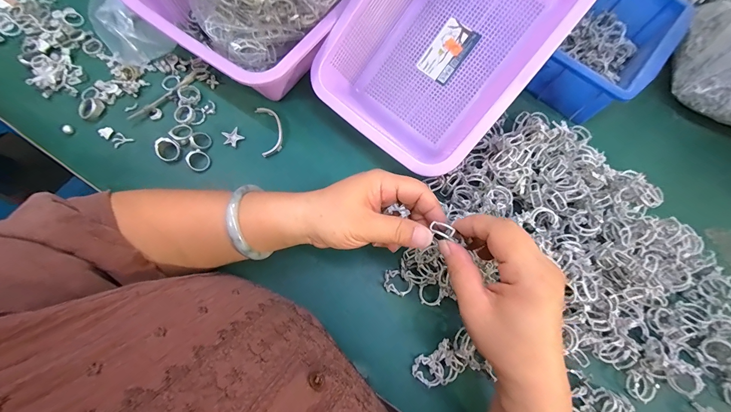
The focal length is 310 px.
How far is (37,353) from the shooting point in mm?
148

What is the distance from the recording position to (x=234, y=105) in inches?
14.84

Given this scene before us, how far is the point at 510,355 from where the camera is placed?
0.191 m

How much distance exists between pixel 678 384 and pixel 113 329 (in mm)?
470

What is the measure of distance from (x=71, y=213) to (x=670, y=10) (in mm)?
654

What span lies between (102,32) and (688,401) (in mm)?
765

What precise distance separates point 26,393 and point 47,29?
46.6cm

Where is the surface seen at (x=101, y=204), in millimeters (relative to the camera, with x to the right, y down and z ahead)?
(-225, -1, 263)

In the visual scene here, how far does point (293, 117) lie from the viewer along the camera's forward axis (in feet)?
1.255

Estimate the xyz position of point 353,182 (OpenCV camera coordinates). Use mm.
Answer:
(-9, -19, 248)

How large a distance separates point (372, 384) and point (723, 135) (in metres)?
0.523

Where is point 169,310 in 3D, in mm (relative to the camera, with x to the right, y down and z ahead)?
(-130, 69, 206)

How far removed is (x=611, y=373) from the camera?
0.308 m

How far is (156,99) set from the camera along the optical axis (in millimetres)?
377

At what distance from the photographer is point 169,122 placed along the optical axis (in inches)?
14.39

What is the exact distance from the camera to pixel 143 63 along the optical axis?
1.259ft

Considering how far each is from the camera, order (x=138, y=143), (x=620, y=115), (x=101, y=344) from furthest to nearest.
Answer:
(x=620, y=115)
(x=138, y=143)
(x=101, y=344)

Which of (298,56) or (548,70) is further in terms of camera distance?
(548,70)

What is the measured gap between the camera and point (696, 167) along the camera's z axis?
38.2cm

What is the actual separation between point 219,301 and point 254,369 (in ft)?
0.204

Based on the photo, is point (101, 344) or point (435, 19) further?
point (435, 19)

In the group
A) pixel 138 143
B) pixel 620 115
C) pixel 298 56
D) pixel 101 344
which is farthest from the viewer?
pixel 620 115

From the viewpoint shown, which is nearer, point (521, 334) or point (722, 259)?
point (521, 334)
